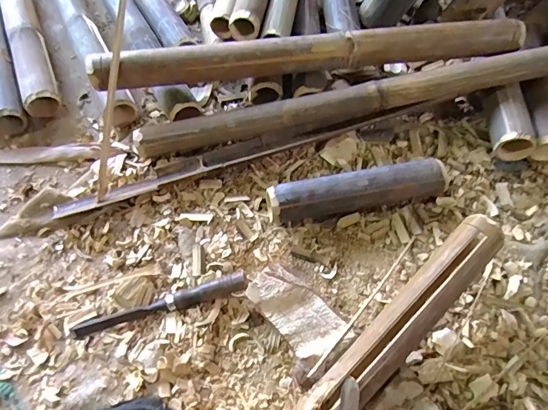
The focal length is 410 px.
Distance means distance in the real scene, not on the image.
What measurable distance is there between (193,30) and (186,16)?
29 mm

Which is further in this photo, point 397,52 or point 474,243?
point 397,52

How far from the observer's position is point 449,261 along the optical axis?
0.476 metres

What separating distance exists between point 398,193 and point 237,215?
9.34 inches

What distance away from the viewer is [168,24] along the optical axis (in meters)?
0.721

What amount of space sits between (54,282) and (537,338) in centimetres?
65.5

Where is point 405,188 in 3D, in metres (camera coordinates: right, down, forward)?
(0.188, -0.024, 0.585)

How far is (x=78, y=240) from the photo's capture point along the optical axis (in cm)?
60.1

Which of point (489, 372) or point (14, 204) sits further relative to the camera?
point (14, 204)

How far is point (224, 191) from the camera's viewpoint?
634 millimetres

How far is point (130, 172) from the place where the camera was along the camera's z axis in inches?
24.99

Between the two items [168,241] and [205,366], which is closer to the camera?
[205,366]

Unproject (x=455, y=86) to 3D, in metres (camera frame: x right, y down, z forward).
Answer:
(0.275, -0.179, 0.622)

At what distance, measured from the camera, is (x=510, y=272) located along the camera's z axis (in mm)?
565

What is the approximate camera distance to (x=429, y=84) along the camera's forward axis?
0.612m

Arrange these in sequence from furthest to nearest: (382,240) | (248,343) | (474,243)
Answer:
(382,240), (248,343), (474,243)

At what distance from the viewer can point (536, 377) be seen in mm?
509

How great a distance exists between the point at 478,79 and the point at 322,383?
0.492 metres

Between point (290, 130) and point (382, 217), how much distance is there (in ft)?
0.637

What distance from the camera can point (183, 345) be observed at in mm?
528

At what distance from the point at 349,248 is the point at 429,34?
0.344 m

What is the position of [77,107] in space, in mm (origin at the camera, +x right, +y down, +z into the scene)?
(-349, -173, 727)

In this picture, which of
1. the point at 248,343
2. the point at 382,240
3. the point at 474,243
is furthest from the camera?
the point at 382,240
